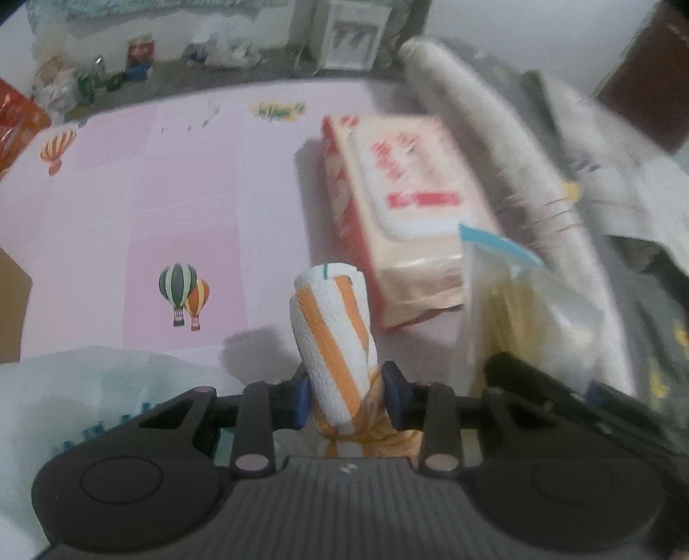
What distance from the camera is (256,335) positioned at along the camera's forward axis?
205 mm

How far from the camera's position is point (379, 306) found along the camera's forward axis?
19.9cm

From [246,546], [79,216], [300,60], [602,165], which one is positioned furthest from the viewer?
[300,60]

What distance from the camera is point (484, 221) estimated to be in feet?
0.71

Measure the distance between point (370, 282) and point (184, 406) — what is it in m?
0.14

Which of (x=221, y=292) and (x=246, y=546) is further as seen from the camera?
(x=221, y=292)

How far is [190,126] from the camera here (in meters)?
0.28

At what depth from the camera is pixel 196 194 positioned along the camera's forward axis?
243mm

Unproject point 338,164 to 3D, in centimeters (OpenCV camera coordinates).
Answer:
(-0.7, -9.5, 22.6)

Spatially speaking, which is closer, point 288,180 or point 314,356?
point 314,356

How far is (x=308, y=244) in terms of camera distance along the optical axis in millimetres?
240

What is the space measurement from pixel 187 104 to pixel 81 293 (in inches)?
9.83

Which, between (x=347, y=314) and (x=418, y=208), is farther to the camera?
(x=418, y=208)

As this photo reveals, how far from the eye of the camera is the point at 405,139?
0.771ft

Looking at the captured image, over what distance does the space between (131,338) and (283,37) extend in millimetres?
1525

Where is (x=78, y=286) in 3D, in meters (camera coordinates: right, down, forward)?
(-0.215, -0.005, 0.188)

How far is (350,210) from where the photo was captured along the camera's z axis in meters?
0.21

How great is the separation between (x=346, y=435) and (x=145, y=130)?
35.7cm

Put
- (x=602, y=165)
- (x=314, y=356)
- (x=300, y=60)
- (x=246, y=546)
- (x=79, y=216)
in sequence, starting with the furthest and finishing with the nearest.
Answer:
(x=300, y=60) > (x=602, y=165) > (x=79, y=216) > (x=314, y=356) > (x=246, y=546)

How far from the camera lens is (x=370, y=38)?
103.6cm

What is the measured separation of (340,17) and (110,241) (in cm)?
126.8

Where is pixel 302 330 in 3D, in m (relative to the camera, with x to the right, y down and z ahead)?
(-0.017, 0.014, 0.122)

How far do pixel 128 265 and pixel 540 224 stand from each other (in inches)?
12.23
